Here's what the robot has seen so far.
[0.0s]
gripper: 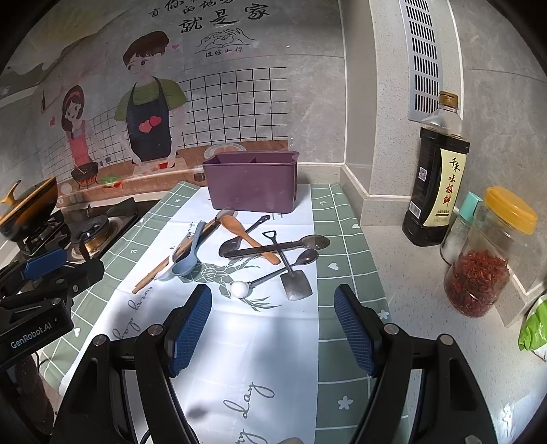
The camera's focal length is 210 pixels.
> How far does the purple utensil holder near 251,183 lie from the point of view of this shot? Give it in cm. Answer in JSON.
{"value_cm": 39.2}
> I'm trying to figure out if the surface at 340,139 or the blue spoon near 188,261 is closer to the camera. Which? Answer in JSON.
{"value": "blue spoon near 188,261"}
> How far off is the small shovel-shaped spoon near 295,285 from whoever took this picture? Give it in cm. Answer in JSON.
{"value_cm": 26.4}
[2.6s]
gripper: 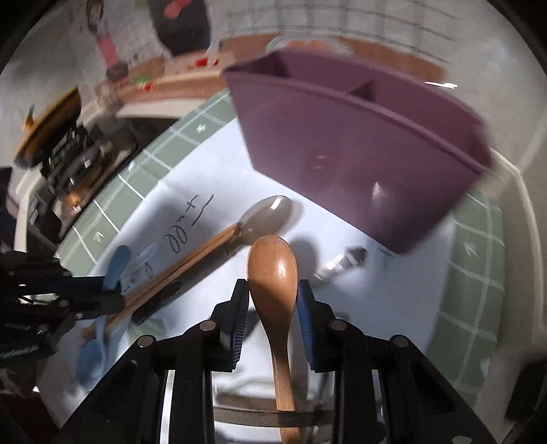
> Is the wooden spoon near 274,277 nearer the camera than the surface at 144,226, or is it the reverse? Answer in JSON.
{"value": "wooden spoon near 274,277"}
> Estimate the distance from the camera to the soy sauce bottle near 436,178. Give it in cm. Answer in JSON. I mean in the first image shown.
{"value_cm": 23.9}
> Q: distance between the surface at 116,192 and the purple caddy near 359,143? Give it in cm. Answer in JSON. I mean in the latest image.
{"value_cm": 26.6}
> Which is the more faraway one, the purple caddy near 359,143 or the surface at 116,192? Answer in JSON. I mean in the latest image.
{"value": "surface at 116,192"}
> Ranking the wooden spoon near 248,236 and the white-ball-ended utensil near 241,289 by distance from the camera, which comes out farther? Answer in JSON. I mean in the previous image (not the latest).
{"value": "wooden spoon"}
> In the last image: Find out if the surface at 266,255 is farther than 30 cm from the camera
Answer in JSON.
{"value": false}
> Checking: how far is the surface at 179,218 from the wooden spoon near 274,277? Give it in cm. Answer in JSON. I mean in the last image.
{"value_cm": 12.0}
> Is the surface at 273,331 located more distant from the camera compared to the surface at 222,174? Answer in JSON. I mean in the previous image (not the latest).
{"value": false}
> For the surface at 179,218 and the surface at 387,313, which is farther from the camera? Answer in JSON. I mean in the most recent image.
{"value": "surface at 179,218"}
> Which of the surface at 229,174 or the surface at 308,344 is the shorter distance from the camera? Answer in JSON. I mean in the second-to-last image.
{"value": "surface at 308,344"}
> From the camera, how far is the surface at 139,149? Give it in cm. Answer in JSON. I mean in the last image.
{"value_cm": 25.4}
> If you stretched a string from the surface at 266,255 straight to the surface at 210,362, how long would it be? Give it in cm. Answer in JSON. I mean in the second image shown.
{"value_cm": 6.7}
